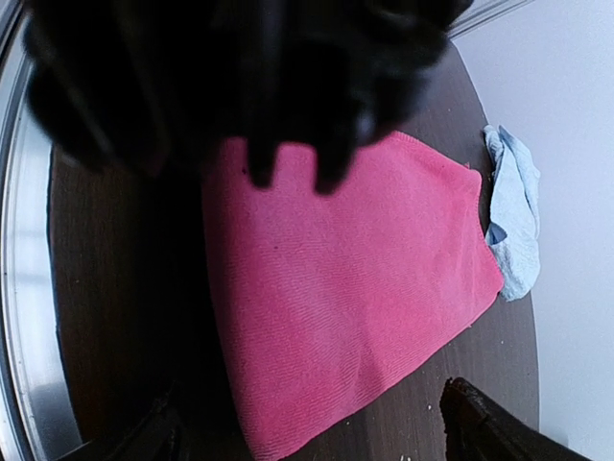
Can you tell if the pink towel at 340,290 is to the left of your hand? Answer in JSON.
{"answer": false}
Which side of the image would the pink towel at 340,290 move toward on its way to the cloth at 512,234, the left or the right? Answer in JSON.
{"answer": "right"}
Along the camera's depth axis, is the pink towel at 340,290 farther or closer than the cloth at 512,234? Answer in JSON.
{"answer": "closer"}
